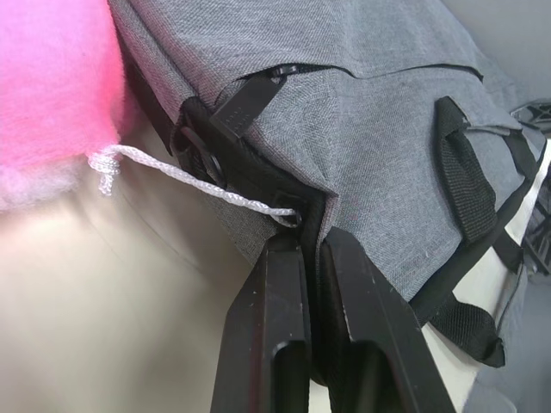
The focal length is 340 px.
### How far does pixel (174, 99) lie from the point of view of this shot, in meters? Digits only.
0.091

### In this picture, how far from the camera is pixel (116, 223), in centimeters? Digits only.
10.3

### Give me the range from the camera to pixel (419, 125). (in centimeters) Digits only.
15.8

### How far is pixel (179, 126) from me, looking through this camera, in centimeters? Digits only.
9.2

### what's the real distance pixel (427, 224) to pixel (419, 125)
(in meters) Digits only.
0.052

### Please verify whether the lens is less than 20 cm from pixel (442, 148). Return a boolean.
True

